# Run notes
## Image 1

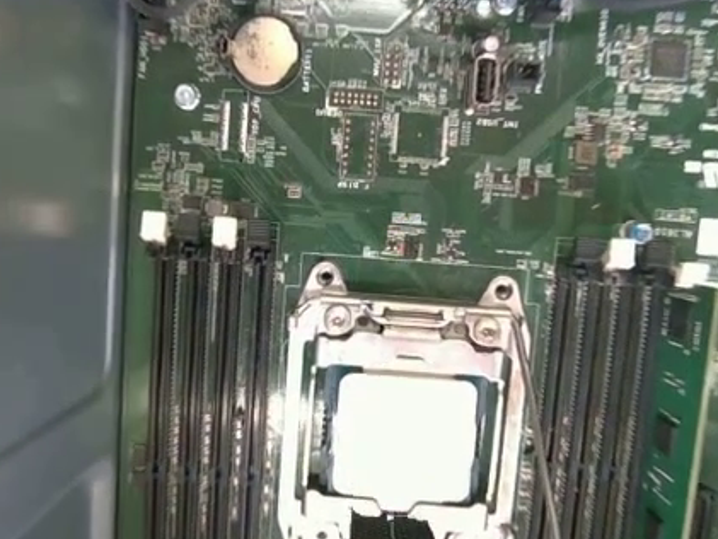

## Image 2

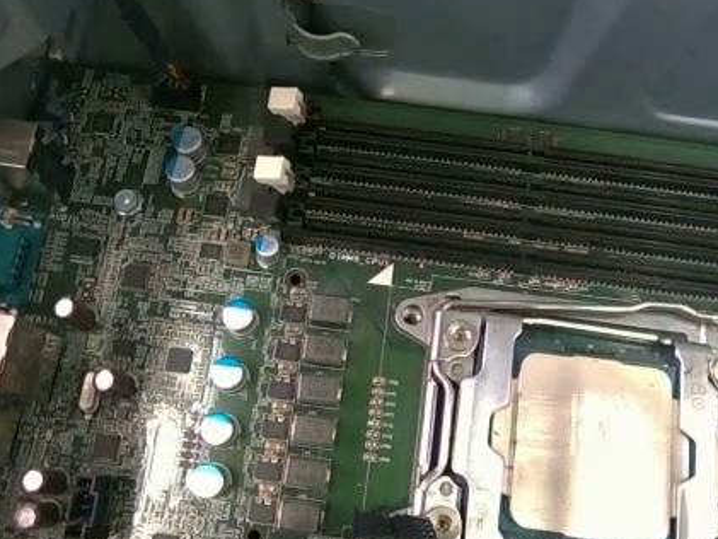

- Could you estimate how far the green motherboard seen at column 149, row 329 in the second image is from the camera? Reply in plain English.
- In camera coordinates, the green motherboard seen at column 149, row 329 in the second image has a depth of 7.1 in.
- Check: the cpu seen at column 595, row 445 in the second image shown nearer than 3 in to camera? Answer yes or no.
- No
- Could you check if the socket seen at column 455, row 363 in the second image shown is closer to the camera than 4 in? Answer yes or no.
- No
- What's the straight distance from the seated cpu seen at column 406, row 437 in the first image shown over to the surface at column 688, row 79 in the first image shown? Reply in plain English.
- The segment joining the seated cpu seen at column 406, row 437 in the first image shown and the surface at column 688, row 79 in the first image shown has a length of 5.6 in.
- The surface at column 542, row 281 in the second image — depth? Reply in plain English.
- The surface at column 542, row 281 in the second image has a depth from the camera of 7.3 in.
